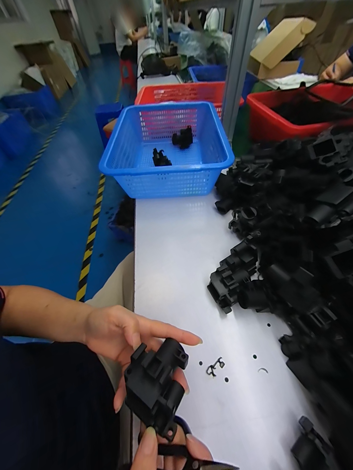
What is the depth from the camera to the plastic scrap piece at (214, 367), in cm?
25.3
